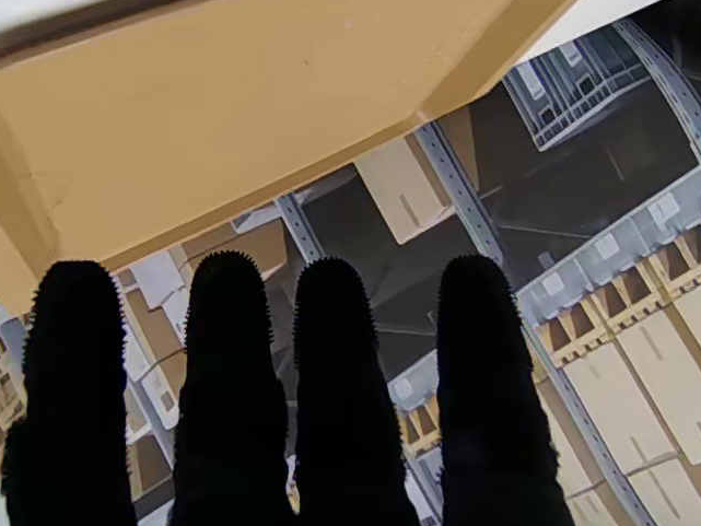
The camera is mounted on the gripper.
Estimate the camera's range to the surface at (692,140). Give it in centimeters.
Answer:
60.7 centimeters.
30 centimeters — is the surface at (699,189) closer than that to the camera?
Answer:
No.
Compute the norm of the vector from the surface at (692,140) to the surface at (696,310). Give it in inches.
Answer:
6.2 inches.
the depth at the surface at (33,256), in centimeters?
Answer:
26.8 centimeters.
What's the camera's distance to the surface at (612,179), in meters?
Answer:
0.615 meters.
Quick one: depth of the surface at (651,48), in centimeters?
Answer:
62.2 centimeters.
